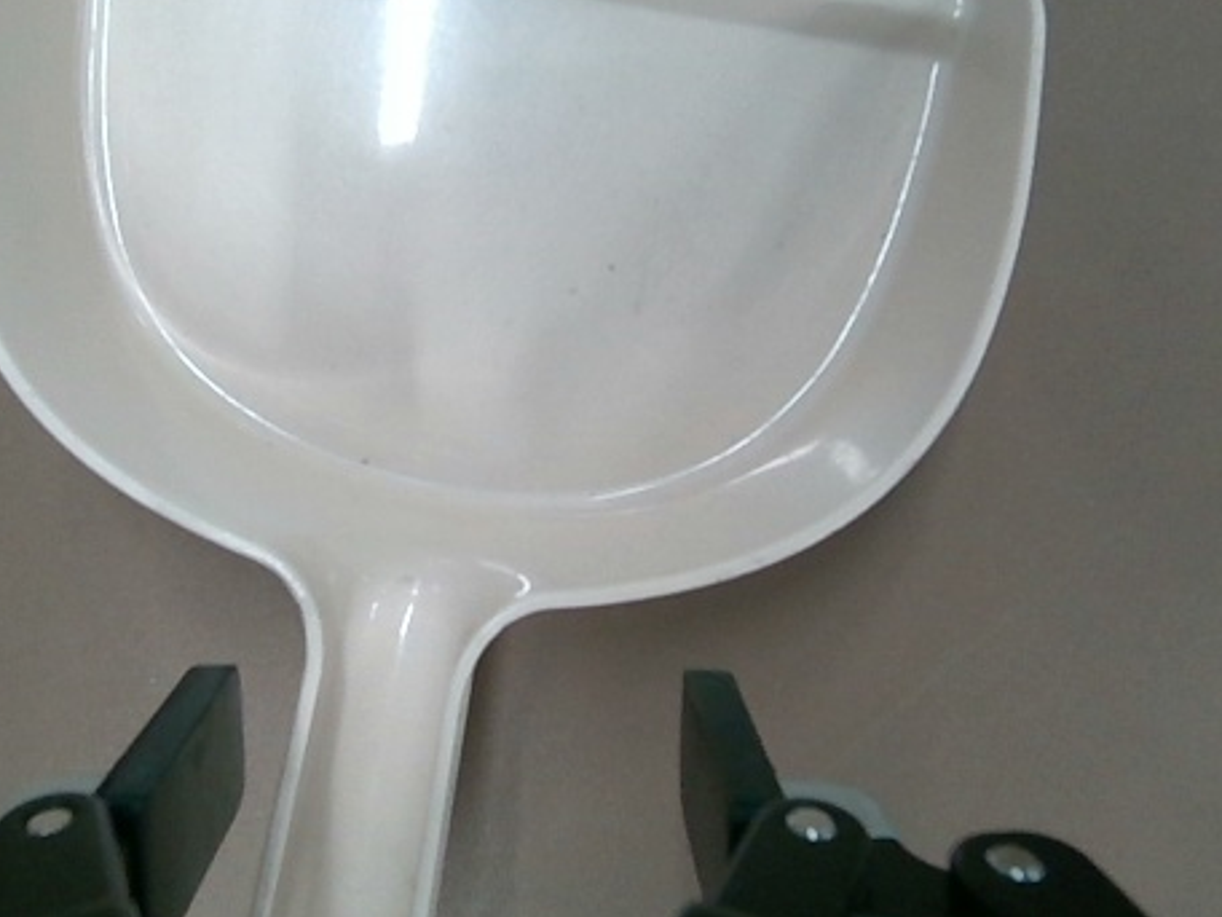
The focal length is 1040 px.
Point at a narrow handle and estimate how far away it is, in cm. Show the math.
Pixel: (379, 776)
Endpoints: (289, 760), (451, 800)
Span in the image = √((451 − 289)² + (800 − 760)²) = 167 px
Physical span ≈ 2.9 cm
Depth = focal length × physical span ÷ span in the image = 1040 × 2.9 ÷ 167 = 18.1 cm
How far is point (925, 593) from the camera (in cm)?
25.1
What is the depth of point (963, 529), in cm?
25.2
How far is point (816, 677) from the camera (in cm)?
25.0
